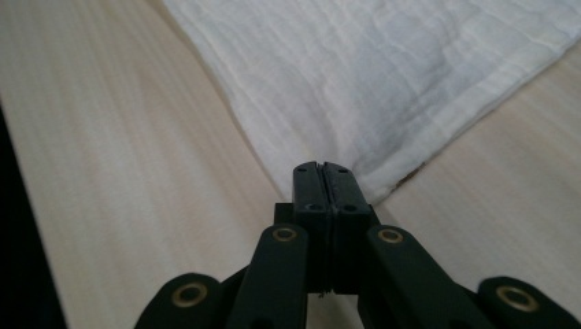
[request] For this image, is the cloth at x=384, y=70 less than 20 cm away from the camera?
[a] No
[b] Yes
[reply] b
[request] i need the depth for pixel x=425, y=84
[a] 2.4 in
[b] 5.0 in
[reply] b
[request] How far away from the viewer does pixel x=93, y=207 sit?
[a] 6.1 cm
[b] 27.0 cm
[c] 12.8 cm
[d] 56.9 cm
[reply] c
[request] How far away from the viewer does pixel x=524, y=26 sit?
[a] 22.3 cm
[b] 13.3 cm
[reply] b
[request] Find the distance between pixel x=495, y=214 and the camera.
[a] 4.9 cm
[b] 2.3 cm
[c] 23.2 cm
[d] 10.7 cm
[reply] d
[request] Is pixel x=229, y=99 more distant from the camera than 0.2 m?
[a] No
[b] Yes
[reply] a
